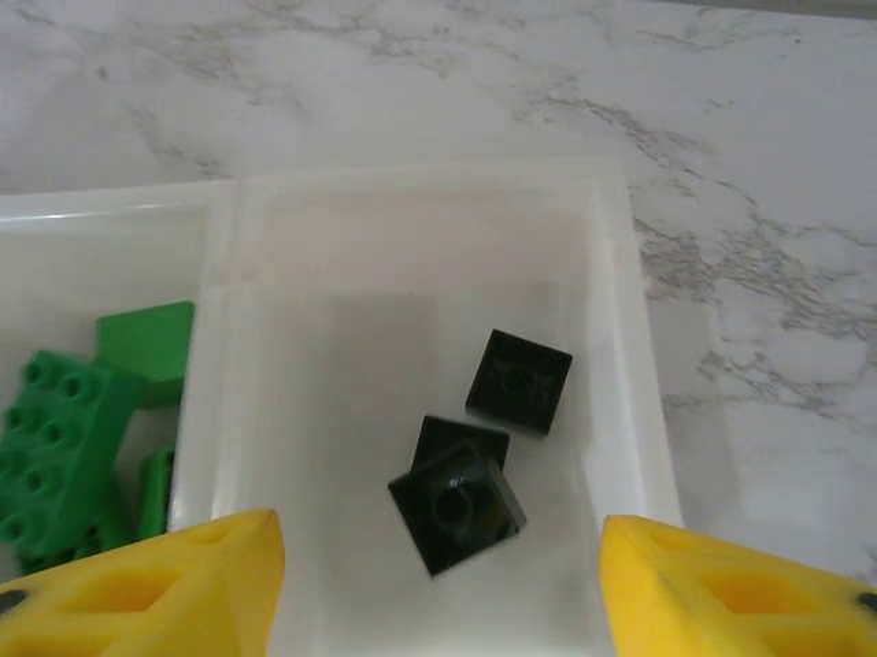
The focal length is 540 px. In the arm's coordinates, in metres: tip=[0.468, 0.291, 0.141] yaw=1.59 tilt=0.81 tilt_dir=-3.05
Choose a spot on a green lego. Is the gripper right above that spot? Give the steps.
Green lego: at (144, 341)
Where the gripper would land: (462, 544)
Offset right in the picture ≈ -0.120 m
Offset up in the picture ≈ 0.070 m
Picture right, in the arm's axes = (cos(yaw), sin(yaw)) = (cos(1.59), sin(1.59)) = (-0.019, 1.000)
Picture up, in the arm's axes = (-sin(yaw), cos(yaw)) = (-1.000, -0.019)
Move = offset right × picture right + offset up × picture up = -0.120 × (-0.019, 1.000) + 0.070 × (-1.000, -0.019) = (-0.068, -0.121) m
Target = tip + move = (0.468, 0.291) + (-0.068, -0.121) = (0.400, 0.170) m
Distance to move = √((-0.068)² + (-0.121)²) = 0.139 m
Lined up (within 0.02 m)? 0.139 ≥ 0.02, so no
